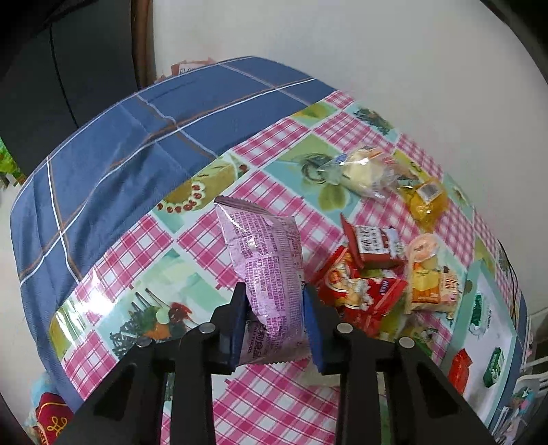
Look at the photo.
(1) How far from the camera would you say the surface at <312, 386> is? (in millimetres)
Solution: around 146 millimetres
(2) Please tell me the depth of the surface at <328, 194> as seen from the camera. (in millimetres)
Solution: around 241 millimetres
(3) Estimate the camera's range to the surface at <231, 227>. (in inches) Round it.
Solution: around 4 inches
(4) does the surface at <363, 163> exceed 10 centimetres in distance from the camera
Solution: yep
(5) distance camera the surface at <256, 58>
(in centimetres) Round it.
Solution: around 43 centimetres
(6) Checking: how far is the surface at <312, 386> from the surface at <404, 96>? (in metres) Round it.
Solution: around 0.52 metres
